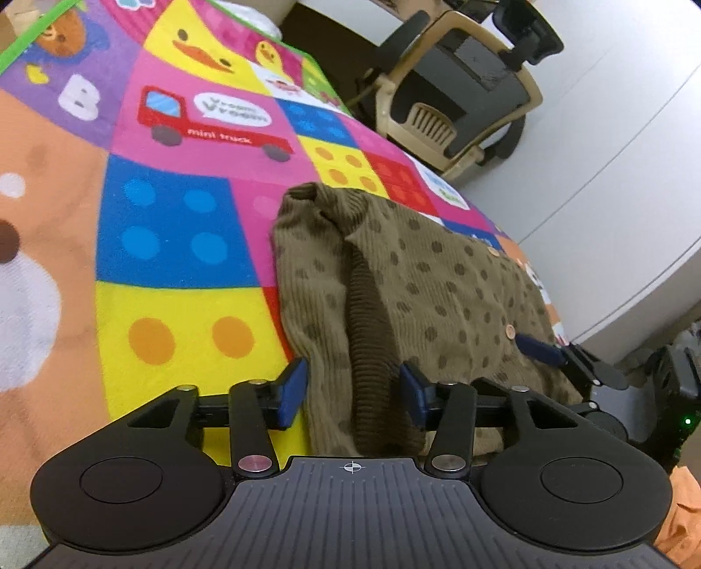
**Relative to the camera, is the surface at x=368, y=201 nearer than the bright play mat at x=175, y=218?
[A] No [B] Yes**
A

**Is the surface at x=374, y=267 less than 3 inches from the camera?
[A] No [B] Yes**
A

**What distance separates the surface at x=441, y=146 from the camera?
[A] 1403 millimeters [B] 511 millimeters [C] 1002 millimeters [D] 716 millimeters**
C

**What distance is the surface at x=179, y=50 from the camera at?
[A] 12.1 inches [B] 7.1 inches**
A

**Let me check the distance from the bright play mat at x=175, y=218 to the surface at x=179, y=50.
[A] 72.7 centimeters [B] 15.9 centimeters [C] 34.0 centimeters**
C

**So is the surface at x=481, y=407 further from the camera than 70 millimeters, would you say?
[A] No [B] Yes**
B

